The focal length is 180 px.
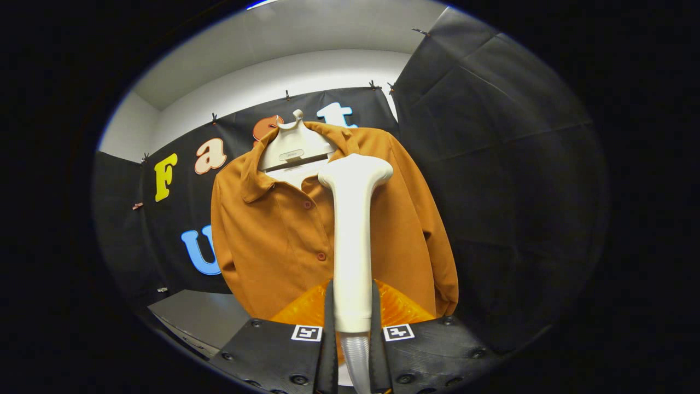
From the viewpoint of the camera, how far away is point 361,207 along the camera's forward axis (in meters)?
0.152

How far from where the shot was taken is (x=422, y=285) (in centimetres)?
27.9

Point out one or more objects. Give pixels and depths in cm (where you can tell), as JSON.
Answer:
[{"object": "pale hanger", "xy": [296, 144]}, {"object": "shirt", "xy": [274, 235], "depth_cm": 27.9}, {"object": "steamer", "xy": [353, 241], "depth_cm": 13.3}]

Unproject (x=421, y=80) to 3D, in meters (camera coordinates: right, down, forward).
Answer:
(0.341, -0.716, 0.638)

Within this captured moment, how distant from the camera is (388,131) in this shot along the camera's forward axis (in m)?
0.998

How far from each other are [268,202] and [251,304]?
0.233 m

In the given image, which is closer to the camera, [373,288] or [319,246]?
[373,288]

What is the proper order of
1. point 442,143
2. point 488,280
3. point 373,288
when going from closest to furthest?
point 373,288, point 488,280, point 442,143

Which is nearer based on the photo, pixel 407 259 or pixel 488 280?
pixel 407 259

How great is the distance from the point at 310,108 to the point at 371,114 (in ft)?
1.240

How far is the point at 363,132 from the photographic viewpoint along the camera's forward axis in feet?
1.113

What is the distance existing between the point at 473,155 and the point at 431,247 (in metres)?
0.460

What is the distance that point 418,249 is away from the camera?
28.9cm

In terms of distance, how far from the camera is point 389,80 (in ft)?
3.473

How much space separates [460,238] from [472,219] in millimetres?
124

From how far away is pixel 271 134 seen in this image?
0.328m

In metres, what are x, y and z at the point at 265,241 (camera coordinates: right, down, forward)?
(-0.151, 0.072, 0.276)

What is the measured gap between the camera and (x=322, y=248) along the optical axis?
28.0 centimetres
